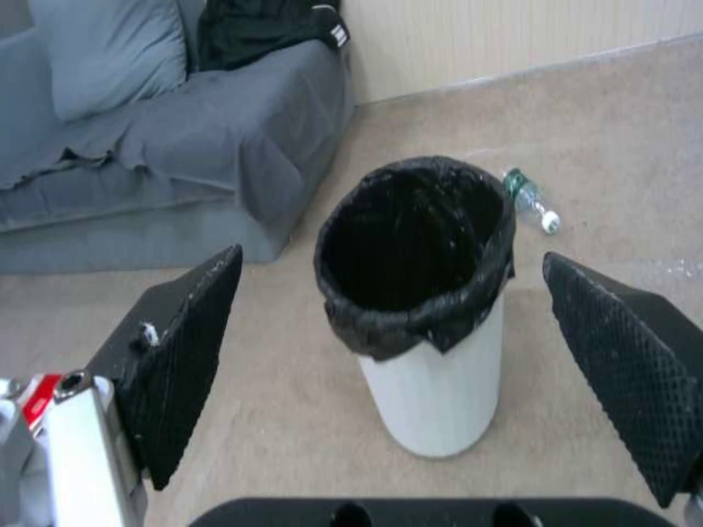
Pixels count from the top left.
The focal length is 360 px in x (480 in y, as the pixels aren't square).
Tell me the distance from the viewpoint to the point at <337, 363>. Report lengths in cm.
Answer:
70.8 cm.
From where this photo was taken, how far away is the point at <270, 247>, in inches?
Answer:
38.2 in.
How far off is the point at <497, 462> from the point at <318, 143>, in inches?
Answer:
32.3 in.
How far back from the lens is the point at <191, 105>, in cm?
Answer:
104.7 cm.
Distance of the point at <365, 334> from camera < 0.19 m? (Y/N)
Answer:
N.
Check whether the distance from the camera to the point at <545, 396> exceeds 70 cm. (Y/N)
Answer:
N.
